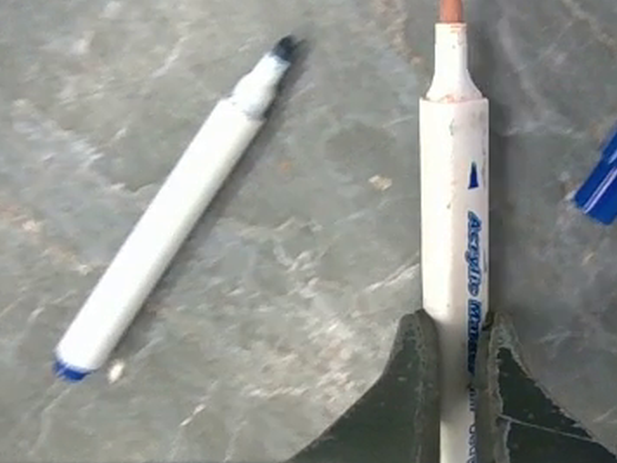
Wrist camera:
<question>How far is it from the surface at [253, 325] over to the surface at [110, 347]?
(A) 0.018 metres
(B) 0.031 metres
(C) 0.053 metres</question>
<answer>(B) 0.031 metres</answer>
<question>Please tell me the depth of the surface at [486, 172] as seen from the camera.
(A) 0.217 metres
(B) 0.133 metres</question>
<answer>(B) 0.133 metres</answer>
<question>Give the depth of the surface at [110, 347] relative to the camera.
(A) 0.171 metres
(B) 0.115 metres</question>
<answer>(A) 0.171 metres</answer>
